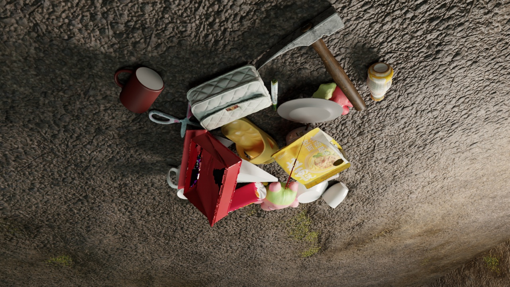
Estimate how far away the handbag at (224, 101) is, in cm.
91.7
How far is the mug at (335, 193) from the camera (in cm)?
145.3
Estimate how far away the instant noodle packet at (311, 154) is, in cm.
109.0
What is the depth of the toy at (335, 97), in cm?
100.5
